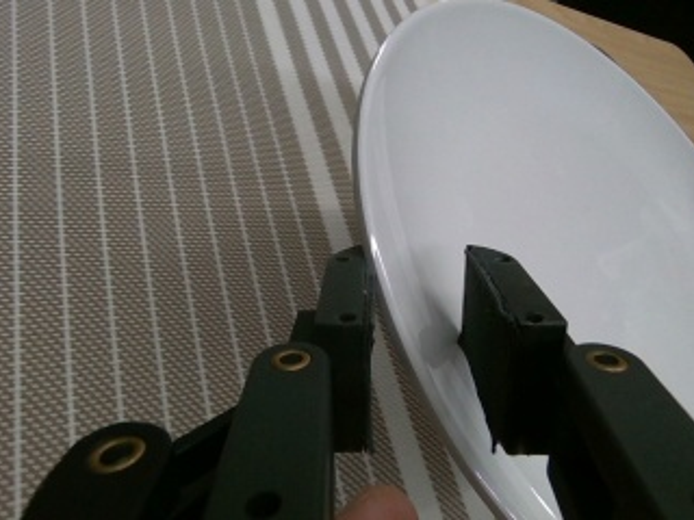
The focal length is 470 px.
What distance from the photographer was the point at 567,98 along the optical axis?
0.625 ft

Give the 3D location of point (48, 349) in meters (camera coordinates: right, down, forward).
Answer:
(-0.092, 0.028, 0.151)

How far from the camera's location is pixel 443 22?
156 mm

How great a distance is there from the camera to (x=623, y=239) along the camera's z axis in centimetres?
18.4

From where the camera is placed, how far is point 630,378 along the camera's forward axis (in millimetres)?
63

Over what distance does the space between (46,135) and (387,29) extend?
9.08 inches

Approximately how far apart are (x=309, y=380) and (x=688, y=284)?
19.4 cm

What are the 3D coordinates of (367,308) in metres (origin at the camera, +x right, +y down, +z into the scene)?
(0.004, 0.009, 0.083)

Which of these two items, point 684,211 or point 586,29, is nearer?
point 684,211

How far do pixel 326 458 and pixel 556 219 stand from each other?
15.0 cm

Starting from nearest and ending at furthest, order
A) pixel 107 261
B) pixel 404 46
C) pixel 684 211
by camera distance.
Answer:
1. pixel 404 46
2. pixel 107 261
3. pixel 684 211

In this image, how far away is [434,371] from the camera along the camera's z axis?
0.291 feet

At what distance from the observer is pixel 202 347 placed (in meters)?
0.170

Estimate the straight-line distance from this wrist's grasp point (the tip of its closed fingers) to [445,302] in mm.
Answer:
7

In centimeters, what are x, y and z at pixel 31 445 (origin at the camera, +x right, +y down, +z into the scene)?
(-8.9, 5.3, 13.8)

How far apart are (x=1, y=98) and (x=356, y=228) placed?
5.81 inches

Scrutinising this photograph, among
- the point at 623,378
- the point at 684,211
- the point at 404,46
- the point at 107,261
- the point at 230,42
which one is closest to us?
the point at 623,378

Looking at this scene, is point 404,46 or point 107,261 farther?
point 107,261

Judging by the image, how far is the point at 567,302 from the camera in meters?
0.160

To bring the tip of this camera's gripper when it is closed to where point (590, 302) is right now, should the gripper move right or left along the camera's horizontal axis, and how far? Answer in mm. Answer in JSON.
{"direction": "right", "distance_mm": 71}

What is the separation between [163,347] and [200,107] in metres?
0.115

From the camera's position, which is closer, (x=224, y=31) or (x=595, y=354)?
(x=595, y=354)

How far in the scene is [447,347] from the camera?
0.315 feet

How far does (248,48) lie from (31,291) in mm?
164

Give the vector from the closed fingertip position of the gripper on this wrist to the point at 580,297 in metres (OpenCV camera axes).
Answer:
(0.067, 0.007, 0.053)

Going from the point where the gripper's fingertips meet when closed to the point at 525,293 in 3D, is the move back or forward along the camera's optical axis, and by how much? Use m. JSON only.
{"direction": "back", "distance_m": 0.032}

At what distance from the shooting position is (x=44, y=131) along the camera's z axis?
0.602ft
